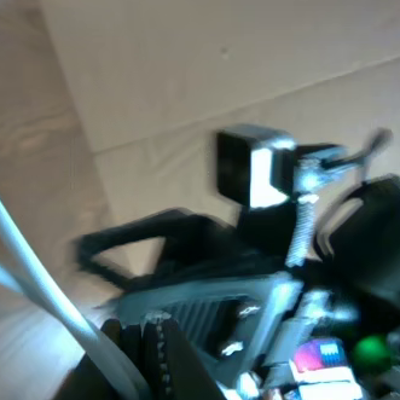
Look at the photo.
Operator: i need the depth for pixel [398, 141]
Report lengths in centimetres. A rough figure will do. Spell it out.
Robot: eighty-four centimetres
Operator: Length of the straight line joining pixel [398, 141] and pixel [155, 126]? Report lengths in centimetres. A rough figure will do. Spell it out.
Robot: forty-nine centimetres
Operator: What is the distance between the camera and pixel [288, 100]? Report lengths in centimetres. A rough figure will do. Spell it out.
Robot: eighty-four centimetres
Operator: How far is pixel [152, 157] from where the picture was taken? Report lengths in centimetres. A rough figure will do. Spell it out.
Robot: ninety-one centimetres
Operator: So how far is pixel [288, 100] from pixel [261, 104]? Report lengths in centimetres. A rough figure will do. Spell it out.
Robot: five centimetres
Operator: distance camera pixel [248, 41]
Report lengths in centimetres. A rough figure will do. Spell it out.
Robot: eighty-one centimetres
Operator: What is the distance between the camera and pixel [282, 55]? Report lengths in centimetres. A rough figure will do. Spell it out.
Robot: eighty-one centimetres
